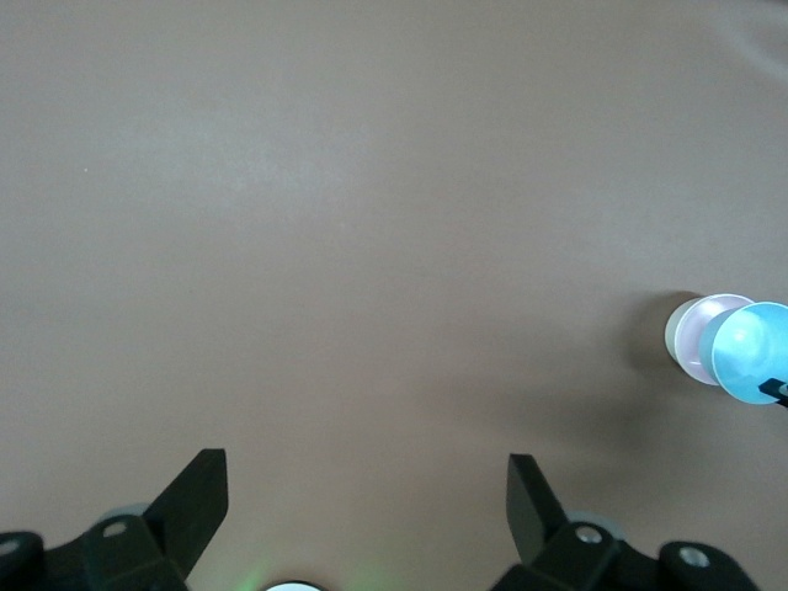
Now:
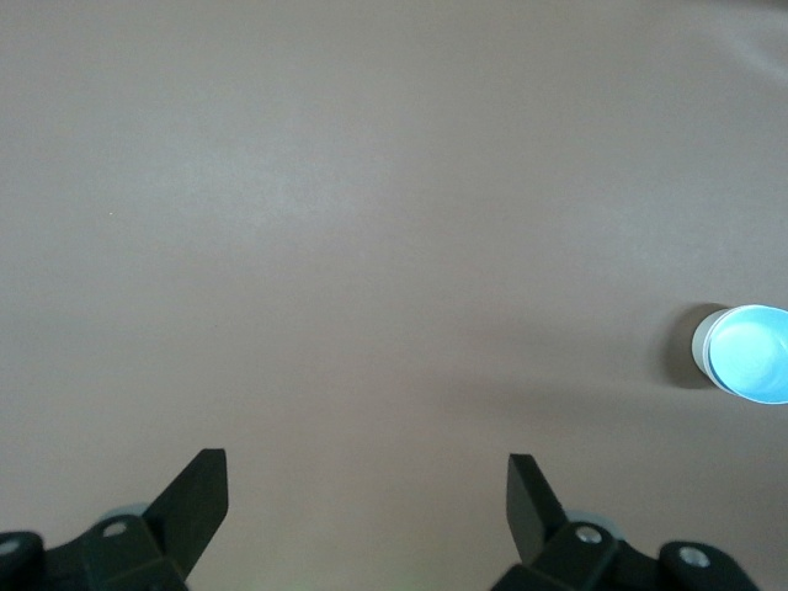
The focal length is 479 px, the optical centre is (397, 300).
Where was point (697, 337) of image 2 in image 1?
[670, 325]
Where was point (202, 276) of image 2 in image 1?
[178, 239]
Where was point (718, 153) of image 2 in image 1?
[704, 143]
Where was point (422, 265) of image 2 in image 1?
[404, 239]
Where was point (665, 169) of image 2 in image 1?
[651, 156]
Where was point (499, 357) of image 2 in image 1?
[475, 336]
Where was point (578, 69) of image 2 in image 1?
[570, 49]
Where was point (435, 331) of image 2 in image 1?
[413, 307]
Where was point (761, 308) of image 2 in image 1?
[733, 297]
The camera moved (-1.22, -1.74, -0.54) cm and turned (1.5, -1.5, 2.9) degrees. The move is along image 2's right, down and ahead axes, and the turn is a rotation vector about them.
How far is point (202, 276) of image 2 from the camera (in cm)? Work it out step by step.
Same point in image 1: (178, 239)
Lens distortion: small
Without the rotation = (178, 239) rotated by (-1.5, 1.5, -2.9) degrees = (191, 263)
Shift in y = 263 - 276 = -13 px
Pixels from centre = 263 - 300 = -37 px
Depth = (focal length * move down - pixels from centre * move ahead) / shift = (479 * (-1.74) - (-37) * (-0.54)) / (-13) = (-833.46 - 19.98) / (-13) = -853.44 / (-13) = 65.6 cm
